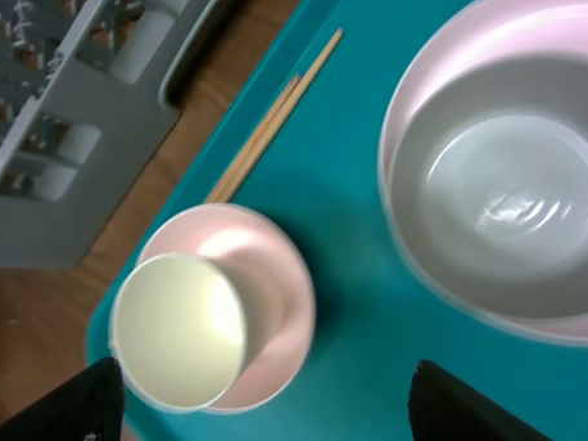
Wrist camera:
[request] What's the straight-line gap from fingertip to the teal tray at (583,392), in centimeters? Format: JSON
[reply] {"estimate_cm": 21.4}
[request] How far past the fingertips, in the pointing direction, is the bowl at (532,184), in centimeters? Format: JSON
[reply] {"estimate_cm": 14.0}
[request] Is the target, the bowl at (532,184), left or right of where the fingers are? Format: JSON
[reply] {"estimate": "right"}
